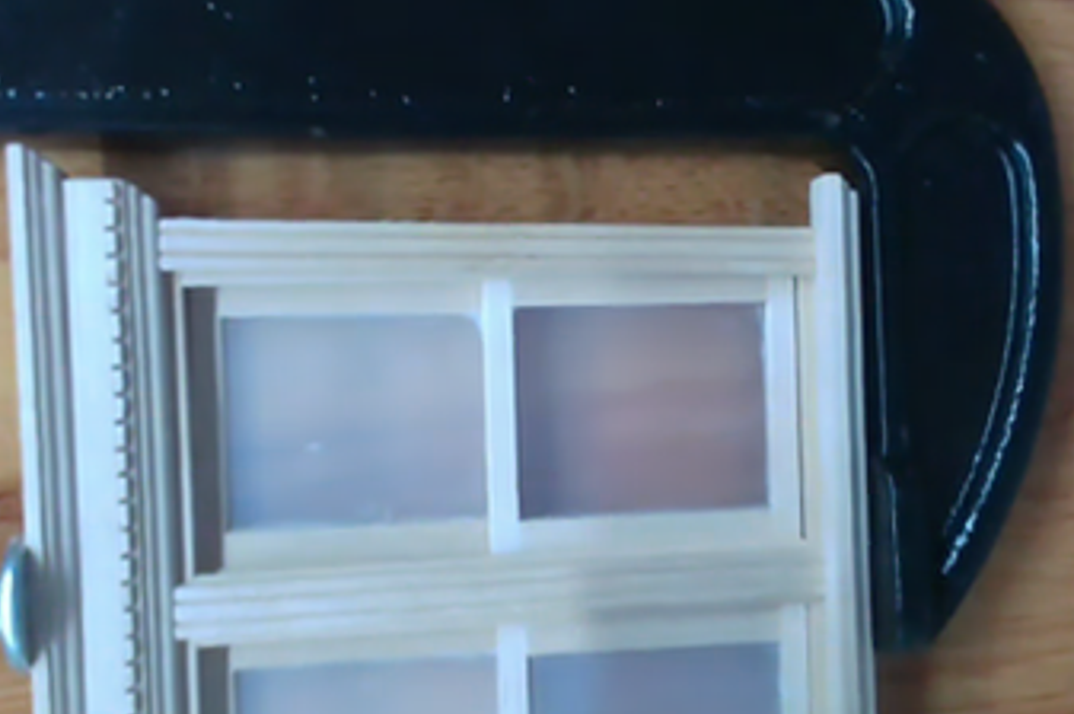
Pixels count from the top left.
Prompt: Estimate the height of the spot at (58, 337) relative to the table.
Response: approximately 0.9 inches

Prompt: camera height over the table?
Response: approximately 10.9 inches

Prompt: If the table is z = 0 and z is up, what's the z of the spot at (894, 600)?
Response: approximately 1.0 inches

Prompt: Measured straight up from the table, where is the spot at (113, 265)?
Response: approximately 0.8 inches

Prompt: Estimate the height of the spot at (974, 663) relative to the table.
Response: approximately 0.0 inches

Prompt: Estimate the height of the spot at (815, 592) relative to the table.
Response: approximately 0.8 inches

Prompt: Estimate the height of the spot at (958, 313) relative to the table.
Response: approximately 0.7 inches

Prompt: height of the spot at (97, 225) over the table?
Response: approximately 0.8 inches

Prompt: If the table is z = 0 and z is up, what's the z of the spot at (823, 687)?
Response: approximately 0.7 inches

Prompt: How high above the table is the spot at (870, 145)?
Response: approximately 0.7 inches

